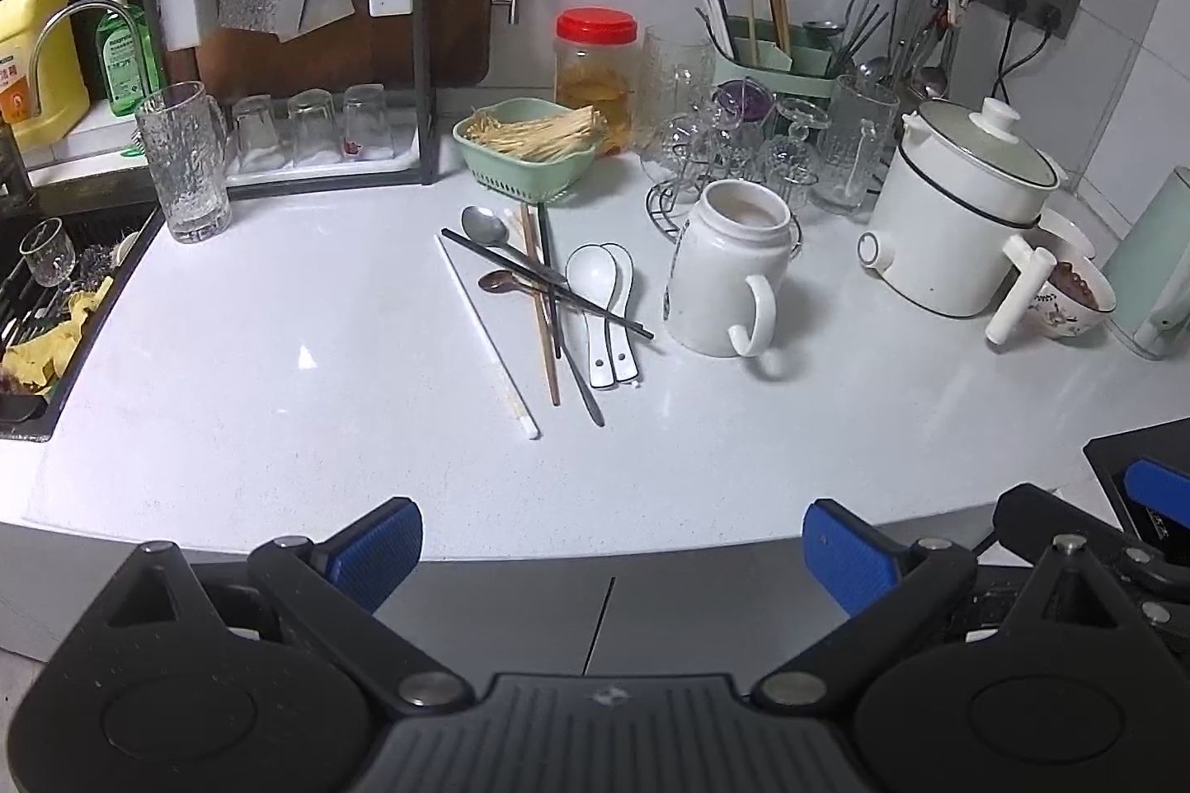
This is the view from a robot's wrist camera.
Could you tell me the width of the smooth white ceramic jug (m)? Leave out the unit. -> 0.086
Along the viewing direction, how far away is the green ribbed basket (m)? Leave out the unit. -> 0.605
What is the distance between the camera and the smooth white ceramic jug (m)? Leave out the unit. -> 0.444
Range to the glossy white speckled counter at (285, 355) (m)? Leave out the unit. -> 0.450
